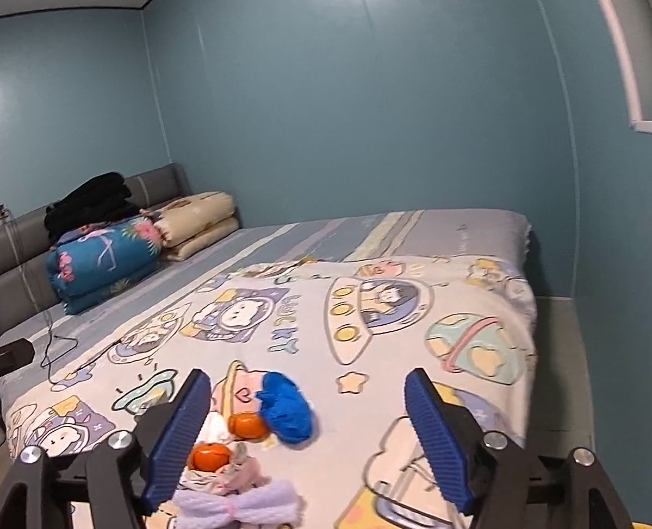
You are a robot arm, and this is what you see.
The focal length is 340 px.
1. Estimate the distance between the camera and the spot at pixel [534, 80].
1.1 m.
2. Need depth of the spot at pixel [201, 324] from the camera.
0.8 m.
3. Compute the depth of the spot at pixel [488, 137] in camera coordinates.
1.3 m.
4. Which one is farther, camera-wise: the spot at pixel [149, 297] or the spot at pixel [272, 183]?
The spot at pixel [272, 183].
